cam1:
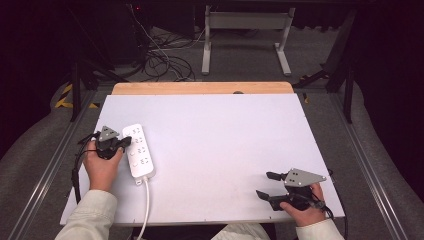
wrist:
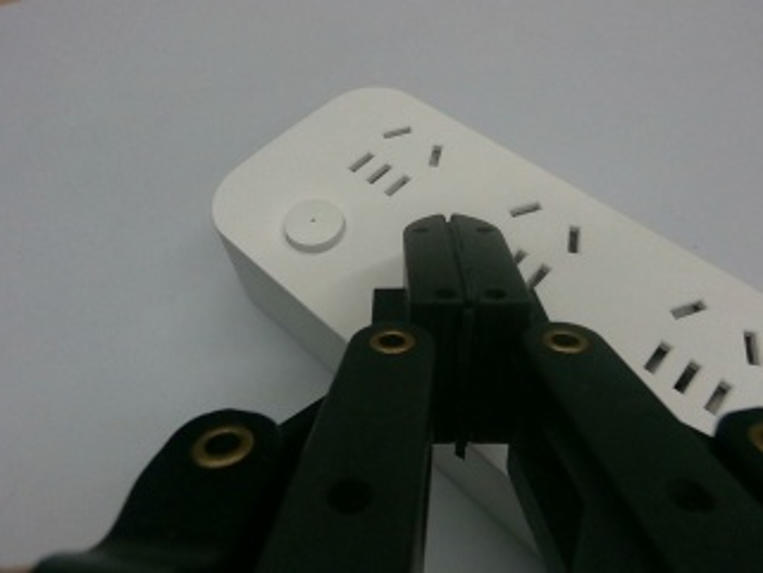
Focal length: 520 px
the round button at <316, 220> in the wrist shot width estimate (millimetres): 14
